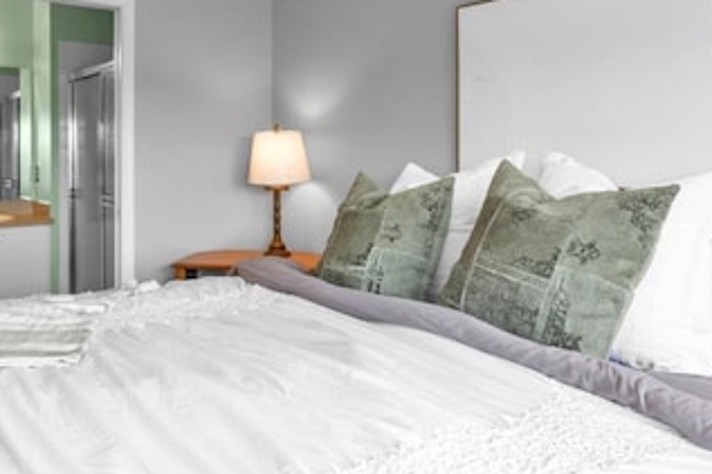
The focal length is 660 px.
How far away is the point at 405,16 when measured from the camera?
315cm

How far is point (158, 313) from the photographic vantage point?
6.63 feet

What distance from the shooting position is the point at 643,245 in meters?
1.67

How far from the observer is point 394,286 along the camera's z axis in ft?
7.20

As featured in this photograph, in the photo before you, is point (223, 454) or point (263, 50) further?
point (263, 50)

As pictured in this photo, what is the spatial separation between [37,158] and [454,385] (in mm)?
4760

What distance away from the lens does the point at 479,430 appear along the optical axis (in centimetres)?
126

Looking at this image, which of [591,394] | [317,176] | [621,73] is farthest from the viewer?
[317,176]

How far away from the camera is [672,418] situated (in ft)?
4.38

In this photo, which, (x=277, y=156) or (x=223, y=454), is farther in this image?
(x=277, y=156)

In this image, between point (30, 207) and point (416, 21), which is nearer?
point (416, 21)

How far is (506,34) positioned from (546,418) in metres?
1.82

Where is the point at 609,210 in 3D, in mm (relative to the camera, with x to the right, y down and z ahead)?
(633, -78, 1733)

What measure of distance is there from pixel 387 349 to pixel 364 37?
2.16 meters

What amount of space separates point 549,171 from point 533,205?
0.46 meters

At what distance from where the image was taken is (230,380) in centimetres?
147

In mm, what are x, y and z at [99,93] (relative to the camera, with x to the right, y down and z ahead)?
(-1902, -1064, 4607)

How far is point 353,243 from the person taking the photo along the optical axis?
2.30 meters

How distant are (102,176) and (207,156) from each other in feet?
4.49

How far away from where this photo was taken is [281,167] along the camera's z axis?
11.9 feet

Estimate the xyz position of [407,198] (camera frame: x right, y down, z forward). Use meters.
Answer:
(0.17, -0.14, 2.27)

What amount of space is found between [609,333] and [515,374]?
0.28 meters

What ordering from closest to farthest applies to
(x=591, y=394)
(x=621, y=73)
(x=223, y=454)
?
(x=223, y=454) → (x=591, y=394) → (x=621, y=73)
